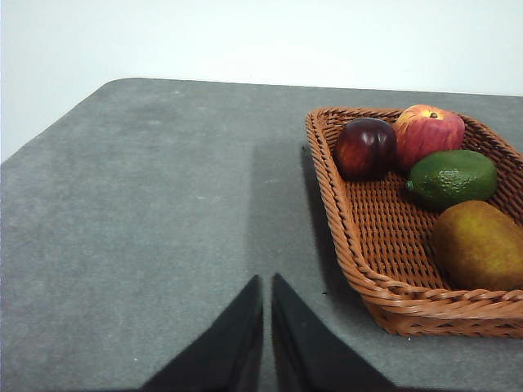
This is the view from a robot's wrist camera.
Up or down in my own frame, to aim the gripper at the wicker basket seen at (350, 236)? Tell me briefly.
You'd move down.
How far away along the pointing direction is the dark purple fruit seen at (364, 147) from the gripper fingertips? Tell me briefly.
25 cm along the approach axis.
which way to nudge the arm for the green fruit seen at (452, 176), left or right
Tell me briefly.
Hmm, right.
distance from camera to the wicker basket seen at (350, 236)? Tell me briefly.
It's about 23 cm away.
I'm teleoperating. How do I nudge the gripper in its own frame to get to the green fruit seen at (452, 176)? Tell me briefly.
It's 16 cm right, 3 cm down and 20 cm forward.
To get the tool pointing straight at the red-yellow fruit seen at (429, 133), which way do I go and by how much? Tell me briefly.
Move 15 cm right and 0 cm up.
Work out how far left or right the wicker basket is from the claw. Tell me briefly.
For the wicker basket: 5 cm right.
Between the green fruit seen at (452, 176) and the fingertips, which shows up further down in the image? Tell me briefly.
In the image, the fingertips appear further down.
